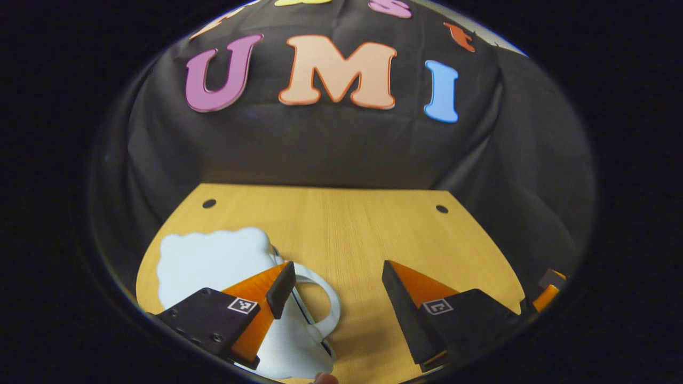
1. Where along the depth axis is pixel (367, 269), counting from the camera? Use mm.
351 mm.
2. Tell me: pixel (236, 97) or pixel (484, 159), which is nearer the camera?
Pixel (236, 97).
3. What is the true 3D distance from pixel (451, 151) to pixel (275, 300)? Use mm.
736 mm.
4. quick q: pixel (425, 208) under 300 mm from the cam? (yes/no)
No.
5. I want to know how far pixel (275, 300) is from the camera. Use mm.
86 mm.
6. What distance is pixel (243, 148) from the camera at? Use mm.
467 mm.
